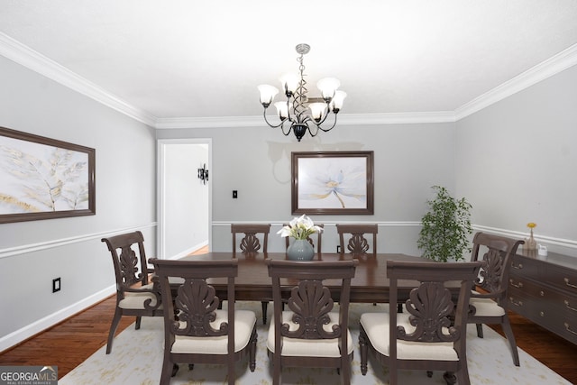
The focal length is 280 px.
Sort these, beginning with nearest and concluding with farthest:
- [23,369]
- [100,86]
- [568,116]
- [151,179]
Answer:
[23,369], [568,116], [100,86], [151,179]

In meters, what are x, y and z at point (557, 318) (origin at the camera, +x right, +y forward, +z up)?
(2.12, 2.21, -1.00)

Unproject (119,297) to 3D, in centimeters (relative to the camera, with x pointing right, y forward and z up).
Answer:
(-135, 223, -83)

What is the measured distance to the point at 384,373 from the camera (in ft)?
6.49

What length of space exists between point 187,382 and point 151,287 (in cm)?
88

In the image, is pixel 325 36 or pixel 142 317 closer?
pixel 325 36

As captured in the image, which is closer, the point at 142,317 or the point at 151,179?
the point at 142,317

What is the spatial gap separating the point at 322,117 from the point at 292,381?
2.21m

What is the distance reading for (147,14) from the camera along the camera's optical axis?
6.28ft

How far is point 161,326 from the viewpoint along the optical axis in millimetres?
2701

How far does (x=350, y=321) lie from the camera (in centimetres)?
283

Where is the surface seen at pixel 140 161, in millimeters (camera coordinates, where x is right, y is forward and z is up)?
(-2231, 4207, 461)

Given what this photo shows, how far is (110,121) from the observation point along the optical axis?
3.56 m

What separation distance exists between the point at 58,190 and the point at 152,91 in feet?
4.88

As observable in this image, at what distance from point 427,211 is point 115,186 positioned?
14.7ft

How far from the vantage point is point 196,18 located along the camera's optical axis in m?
1.96

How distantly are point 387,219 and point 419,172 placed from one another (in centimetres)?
88

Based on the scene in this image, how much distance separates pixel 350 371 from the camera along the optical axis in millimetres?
1551

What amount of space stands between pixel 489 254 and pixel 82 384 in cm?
310

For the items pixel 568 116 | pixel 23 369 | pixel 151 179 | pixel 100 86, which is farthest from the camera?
pixel 151 179

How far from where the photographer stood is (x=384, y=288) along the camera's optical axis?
1750mm

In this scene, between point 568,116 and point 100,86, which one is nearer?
point 568,116

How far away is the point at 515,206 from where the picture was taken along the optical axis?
3131 millimetres
